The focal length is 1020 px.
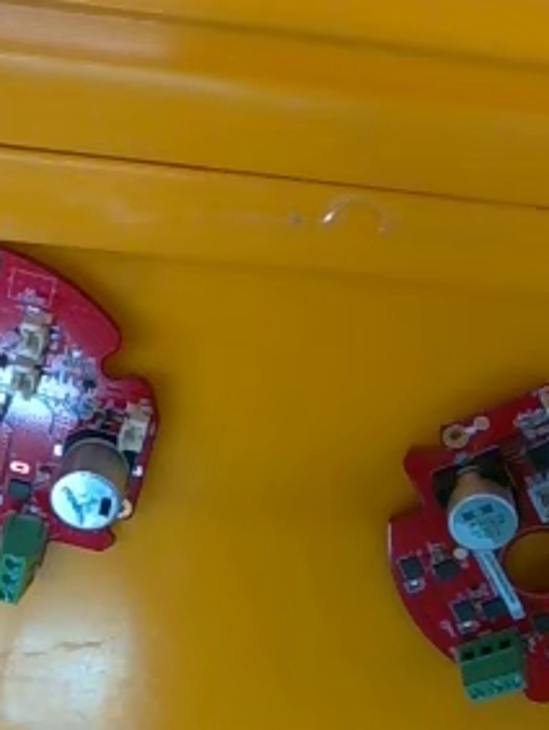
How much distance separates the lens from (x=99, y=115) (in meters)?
0.161

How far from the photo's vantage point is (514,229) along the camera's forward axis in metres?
0.169

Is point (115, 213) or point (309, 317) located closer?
point (115, 213)

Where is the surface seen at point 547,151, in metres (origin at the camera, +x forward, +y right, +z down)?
(0.166, 0.044, -0.035)

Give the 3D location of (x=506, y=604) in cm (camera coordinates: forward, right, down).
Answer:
(26.4, 6.0, 6.2)

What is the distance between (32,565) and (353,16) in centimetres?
14.8

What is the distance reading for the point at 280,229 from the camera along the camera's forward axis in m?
0.168

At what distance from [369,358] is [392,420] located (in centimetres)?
1.8

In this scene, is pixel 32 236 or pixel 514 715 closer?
pixel 32 236

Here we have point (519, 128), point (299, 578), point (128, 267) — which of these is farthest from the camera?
point (299, 578)

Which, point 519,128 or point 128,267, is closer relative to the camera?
point 519,128

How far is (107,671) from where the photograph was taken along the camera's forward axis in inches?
10.82

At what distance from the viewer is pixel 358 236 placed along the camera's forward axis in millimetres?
169

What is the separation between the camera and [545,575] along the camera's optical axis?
0.863 ft

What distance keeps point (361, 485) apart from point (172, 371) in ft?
0.183

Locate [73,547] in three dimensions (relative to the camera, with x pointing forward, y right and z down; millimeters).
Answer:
(260, -51, 47)

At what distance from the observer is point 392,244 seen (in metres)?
0.170

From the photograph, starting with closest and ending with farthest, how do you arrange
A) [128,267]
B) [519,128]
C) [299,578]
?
[519,128]
[128,267]
[299,578]

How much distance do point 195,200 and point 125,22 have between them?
66 millimetres

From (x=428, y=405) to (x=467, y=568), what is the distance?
46mm

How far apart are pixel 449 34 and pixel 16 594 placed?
0.537ft

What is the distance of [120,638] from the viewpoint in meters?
0.271

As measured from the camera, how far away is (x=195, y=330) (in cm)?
23.9
